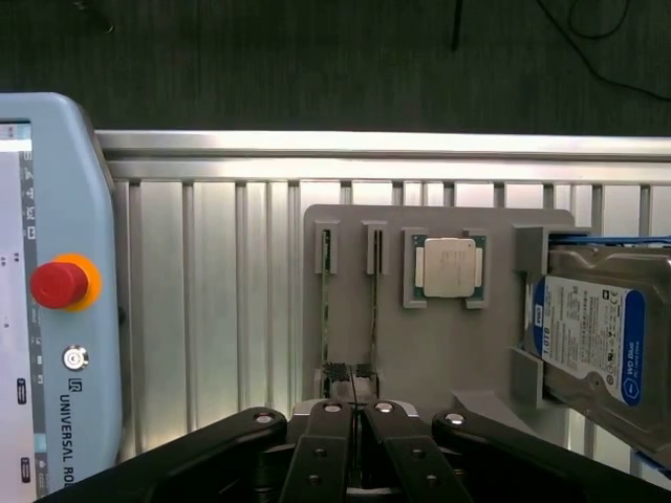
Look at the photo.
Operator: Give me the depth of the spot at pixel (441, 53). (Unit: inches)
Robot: approximately 45.6 inches
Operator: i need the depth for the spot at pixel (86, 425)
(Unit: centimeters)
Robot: approximately 27.2 centimeters
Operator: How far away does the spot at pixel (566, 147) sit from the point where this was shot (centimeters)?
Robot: approximately 32.3 centimeters
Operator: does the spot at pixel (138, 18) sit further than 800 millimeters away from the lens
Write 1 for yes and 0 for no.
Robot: 1
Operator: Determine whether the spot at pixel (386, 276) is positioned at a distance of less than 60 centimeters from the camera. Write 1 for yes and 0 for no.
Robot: 1
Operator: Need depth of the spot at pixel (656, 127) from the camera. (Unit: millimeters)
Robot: approximately 1197 millimeters
